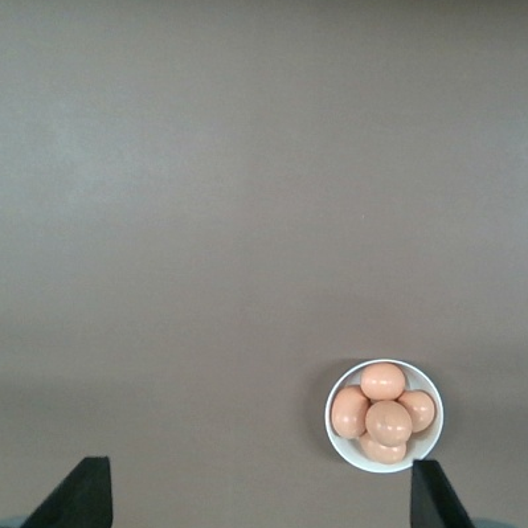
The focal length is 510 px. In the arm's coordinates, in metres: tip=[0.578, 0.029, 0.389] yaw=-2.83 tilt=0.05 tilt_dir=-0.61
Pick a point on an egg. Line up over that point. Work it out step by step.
Egg: pixel (351, 404)
Where the gripper would land: (297, 312)
Offset right in the picture ~ 0.053 m
Offset up in the picture ~ -0.089 m
Picture right, in the arm's axes = (cos(yaw), sin(yaw)) = (cos(-2.83), sin(-2.83)) = (-0.952, -0.307)
Picture up, in the arm's axes = (-sin(yaw), cos(yaw)) = (0.307, -0.952)
Move = offset right * picture right + offset up * picture up = 0.053 * (-0.952, -0.307) + (-0.089) * (0.307, -0.952) = (-0.078, 0.068) m
New position = tip + move = (0.578, 0.029) + (-0.078, 0.068) = (0.500, 0.097) m
Distance to move = sqrt((-0.078)**2 + 0.068**2) = 0.103 m
Lined up already (within 0.02 m)? 0.103 >= 0.02, so no
